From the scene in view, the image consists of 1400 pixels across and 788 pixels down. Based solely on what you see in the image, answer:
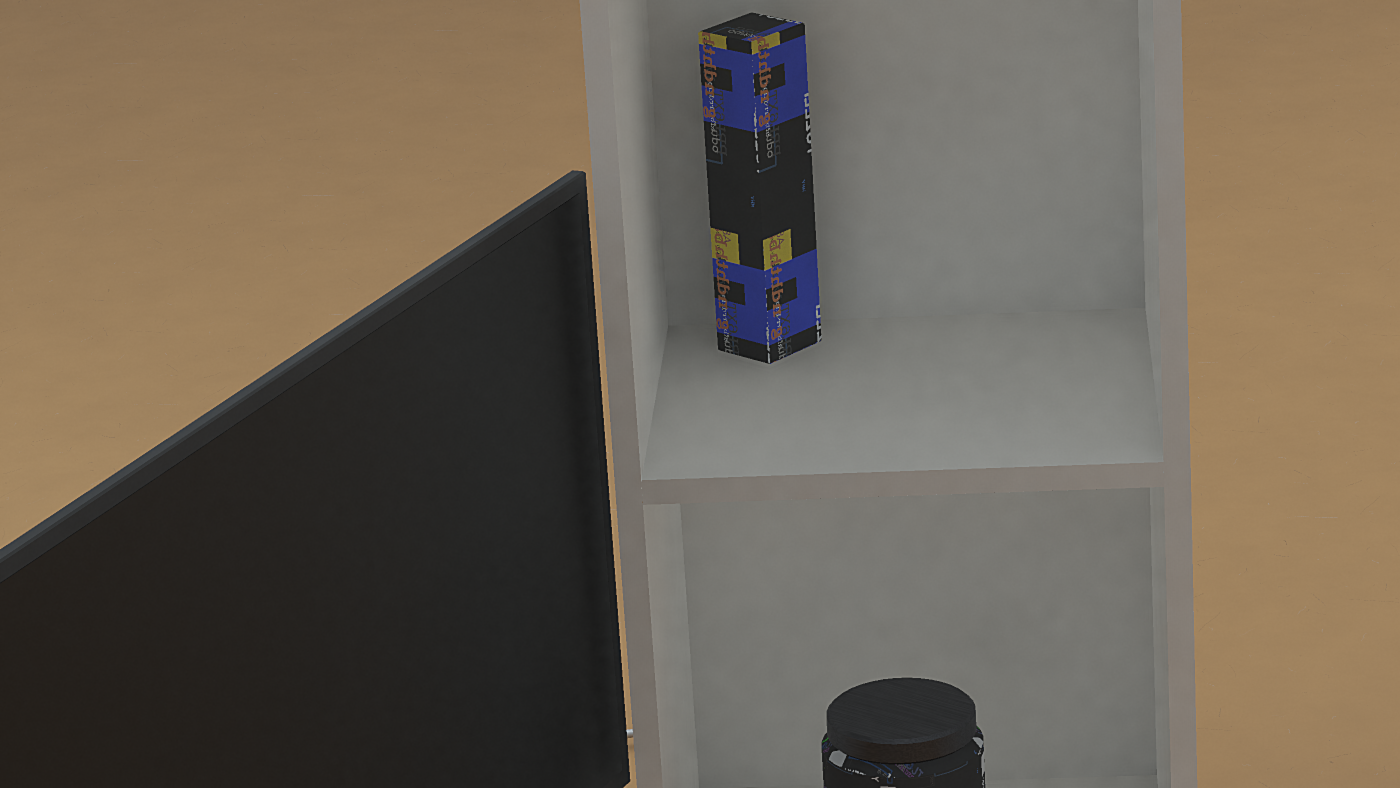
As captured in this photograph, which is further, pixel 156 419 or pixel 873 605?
pixel 156 419

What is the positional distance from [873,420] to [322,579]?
39.7cm

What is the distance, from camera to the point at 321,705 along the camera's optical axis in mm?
2022

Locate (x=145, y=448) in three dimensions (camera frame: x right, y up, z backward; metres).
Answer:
(-0.401, -0.039, -3.151)

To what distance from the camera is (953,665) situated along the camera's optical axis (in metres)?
2.515

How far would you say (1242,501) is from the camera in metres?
2.939

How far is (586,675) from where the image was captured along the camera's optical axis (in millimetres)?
2265

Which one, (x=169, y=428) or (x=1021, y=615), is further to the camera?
(x=169, y=428)

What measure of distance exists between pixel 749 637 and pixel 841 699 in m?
0.171

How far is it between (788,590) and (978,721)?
0.450 ft

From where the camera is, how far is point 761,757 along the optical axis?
2.544 meters

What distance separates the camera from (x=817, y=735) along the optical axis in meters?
2.537

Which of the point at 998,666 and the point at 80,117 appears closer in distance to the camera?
the point at 998,666

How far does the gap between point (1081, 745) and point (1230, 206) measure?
1055mm

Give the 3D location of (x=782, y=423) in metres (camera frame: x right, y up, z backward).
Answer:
(0.044, -0.016, -2.299)

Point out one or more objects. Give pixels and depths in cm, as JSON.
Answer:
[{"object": "box", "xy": [760, 186], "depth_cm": 234.4}]

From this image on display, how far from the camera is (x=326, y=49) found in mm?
4071

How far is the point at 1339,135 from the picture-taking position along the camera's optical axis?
3654mm
